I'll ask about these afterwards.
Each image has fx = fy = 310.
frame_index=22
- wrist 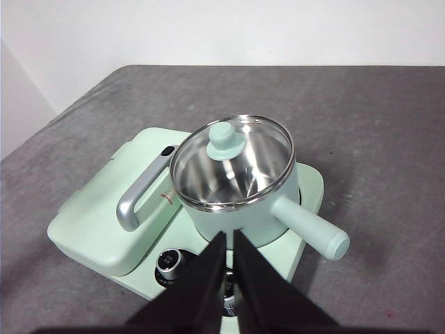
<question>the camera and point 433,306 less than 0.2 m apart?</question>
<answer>No</answer>
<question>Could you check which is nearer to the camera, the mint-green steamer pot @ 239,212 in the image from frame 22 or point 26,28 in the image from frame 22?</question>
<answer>The mint-green steamer pot @ 239,212 in the image from frame 22</answer>
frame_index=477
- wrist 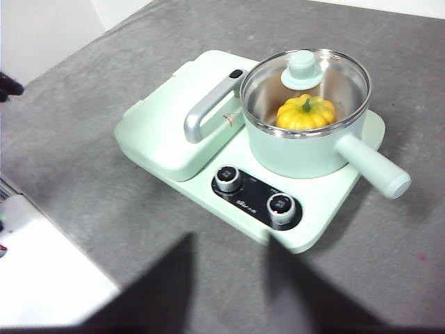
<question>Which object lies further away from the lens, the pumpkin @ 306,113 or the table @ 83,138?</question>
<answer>The table</answer>
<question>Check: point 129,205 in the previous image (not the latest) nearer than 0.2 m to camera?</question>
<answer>No</answer>
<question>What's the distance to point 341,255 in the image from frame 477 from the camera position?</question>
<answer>0.397 m</answer>
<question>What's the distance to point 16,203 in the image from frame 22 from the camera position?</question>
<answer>0.668 m</answer>
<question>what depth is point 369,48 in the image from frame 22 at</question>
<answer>0.680 m</answer>
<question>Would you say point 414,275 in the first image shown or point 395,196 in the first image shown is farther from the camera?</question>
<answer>Point 395,196 in the first image shown</answer>
